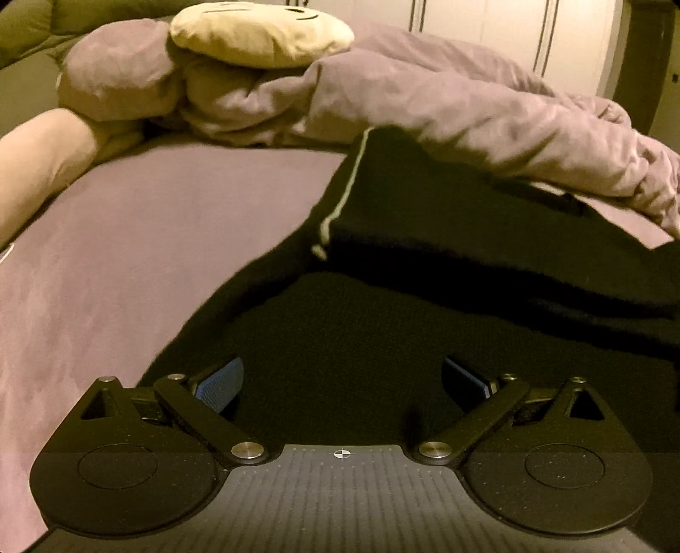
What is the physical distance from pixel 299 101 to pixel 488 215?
0.303 m

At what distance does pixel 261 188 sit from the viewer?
343 mm

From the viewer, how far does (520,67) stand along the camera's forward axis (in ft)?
1.835

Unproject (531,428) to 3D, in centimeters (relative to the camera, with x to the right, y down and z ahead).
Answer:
(4.7, 3.6, 6.2)

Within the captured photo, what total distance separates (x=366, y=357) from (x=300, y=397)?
49mm

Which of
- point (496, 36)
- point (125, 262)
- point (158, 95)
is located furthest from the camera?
point (496, 36)

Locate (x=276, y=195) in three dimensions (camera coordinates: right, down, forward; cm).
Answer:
(-6.9, -9.4, 33.4)

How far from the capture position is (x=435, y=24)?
1.330 m

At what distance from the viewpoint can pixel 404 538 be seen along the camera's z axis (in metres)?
0.038

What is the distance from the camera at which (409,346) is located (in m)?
0.200

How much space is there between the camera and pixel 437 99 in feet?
1.268

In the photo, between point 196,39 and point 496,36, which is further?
point 496,36

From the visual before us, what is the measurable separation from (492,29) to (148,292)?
2059mm

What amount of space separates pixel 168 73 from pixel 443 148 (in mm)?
423

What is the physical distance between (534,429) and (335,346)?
144mm

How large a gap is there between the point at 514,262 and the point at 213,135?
0.440 m

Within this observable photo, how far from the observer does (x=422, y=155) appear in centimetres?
32.9

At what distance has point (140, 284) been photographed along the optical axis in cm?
22.9

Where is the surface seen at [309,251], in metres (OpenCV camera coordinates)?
(-0.023, -0.024, 0.240)

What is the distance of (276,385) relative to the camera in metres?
0.174

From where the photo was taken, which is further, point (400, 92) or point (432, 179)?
point (400, 92)

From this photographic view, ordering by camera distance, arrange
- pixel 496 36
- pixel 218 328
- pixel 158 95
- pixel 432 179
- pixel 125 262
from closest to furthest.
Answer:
1. pixel 218 328
2. pixel 125 262
3. pixel 432 179
4. pixel 158 95
5. pixel 496 36

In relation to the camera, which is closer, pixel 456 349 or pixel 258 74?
pixel 456 349
